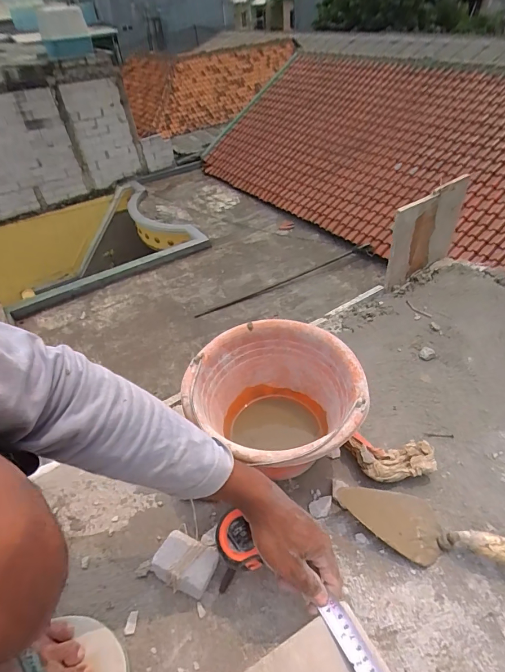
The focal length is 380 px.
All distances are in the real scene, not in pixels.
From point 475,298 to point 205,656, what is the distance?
0.874 metres

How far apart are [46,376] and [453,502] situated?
22.46 inches

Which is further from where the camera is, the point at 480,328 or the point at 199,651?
the point at 480,328

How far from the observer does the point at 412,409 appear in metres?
0.681

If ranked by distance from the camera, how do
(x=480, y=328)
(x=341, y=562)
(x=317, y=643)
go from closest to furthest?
(x=317, y=643)
(x=341, y=562)
(x=480, y=328)

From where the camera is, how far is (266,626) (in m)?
0.465

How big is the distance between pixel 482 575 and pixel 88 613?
51.0 centimetres

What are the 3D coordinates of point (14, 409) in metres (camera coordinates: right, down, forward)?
(-0.170, 0.053, 0.271)

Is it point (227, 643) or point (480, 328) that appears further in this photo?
point (480, 328)

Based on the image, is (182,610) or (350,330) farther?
(350,330)

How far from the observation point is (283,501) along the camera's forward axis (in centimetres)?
41.0

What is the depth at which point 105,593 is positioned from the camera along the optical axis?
503 millimetres

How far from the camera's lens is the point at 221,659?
1.463ft

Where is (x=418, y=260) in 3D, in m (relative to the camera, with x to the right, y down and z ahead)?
(0.431, -0.197, 0.985)

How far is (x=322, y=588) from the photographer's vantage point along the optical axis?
0.415 meters

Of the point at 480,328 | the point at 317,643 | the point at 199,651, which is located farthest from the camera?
the point at 480,328

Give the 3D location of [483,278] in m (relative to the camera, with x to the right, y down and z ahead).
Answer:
(0.576, -0.142, 0.943)

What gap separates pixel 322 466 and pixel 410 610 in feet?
0.694

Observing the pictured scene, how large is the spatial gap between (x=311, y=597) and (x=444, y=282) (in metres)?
0.791

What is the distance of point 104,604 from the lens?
495 mm

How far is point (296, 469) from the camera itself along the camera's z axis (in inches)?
23.84

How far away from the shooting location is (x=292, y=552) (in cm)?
39.3

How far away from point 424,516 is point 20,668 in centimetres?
52.2
